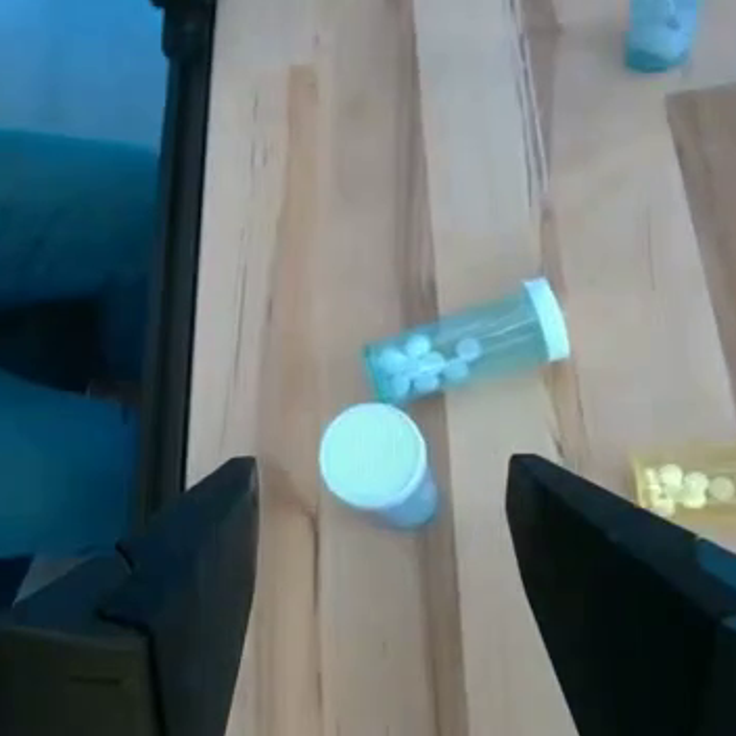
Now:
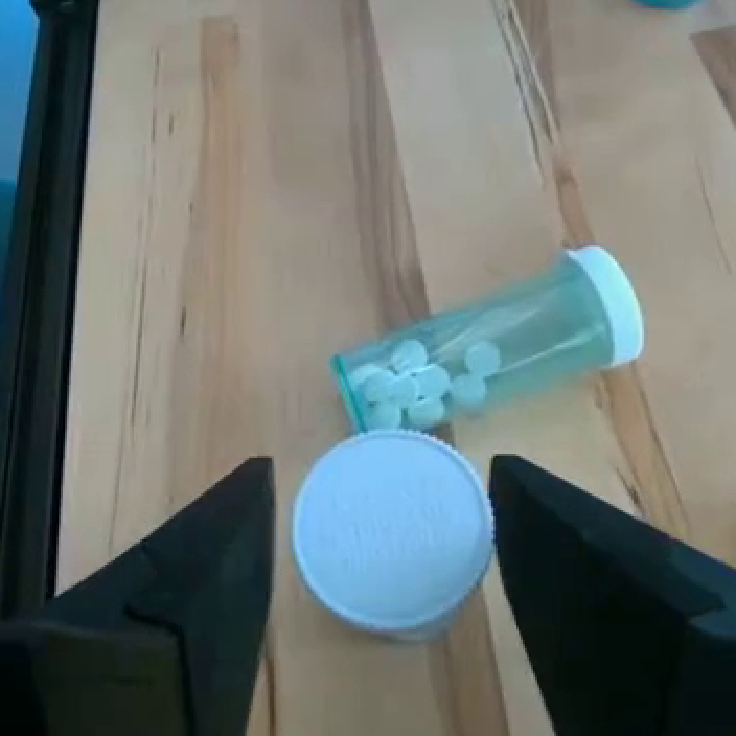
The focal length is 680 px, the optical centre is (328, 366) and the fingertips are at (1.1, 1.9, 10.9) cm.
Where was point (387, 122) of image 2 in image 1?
[422, 164]
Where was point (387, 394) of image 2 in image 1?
[400, 369]
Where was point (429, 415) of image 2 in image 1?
[428, 384]
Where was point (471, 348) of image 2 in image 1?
[460, 341]
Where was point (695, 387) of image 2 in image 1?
[613, 374]
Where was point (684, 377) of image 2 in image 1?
[608, 366]
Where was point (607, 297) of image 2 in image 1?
[544, 317]
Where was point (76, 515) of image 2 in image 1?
[198, 433]
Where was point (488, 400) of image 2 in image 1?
[469, 377]
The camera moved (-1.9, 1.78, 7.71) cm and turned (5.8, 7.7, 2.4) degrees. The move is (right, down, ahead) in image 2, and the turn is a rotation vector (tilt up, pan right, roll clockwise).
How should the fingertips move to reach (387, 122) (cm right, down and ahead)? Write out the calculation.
In image 1: (422, 164)
Lens distortion: small
With the camera's turn undone = (422, 164) rotated by (-5.8, -7.7, -2.4) degrees = (322, 237)
Parallax in y = 237 - 122 = 115 px
Pixels from centre = 237 - 366 = -129 px
Depth = (focal length * move down - pixels from centre * move ahead) / parallax = (680 * 1.78 - (-129) * 7.71) / 115 = (1210.4 - (-994.59)) / 115 = 2204.99 / 115 = 19.2 cm
Right of the camera = (x - centre x) * depth / focal length = (387 - 328) * 19.2 / 680 = 1.7 cm
Down from the camera = (y - centre y) * depth / focal length = (122 - 366) * 19.2 / 680 = -6.9 cm
From the fingertips = (right, down, depth) - fingertips = (1.7, -6.9, 19.2) - (1.1, 1.9, 10.9) = (0.6, -8.8, 8.3) cm
If I closed now, would that point be between the fingertips? no
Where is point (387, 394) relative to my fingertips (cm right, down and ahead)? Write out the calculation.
In image 1: (400, 369)
Lens distortion: small
With the camera's turn undone = (400, 369) rotated by (-5.8, -7.7, -2.4) degrees = (310, 437)
Parallax in x = 310 - 387 = -77 px
Pixels from centre = 310 - 328 = -18 px
Depth = (focal length * move right - pixels from centre * move ahead) / parallax = (680 * (-1.9) - (-18) * 7.71) / (-77) = (-1292 - (-138.78)) / (-77) = -1153.22 / (-77) = 15.0 cm
Right of the camera = (x - centre x) * depth / focal length = (387 - 328) * 15.0 / 680 = 1.3 cm
Down from the camera = (y - centre y) * depth / focal length = (394 - 366) * 15.0 / 680 = 0.6 cm
From the fingertips = (right, down, depth) - fingertips = (1.3, 0.6, 15.0) - (1.1, 1.9, 10.9) = (0.2, -1.3, 4.1) cm
If I closed now, would that point be between the fingertips? no
